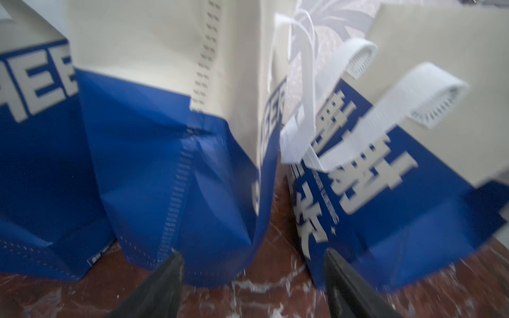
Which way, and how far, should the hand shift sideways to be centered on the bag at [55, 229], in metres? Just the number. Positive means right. -0.149
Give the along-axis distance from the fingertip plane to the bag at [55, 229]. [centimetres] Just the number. 3.5
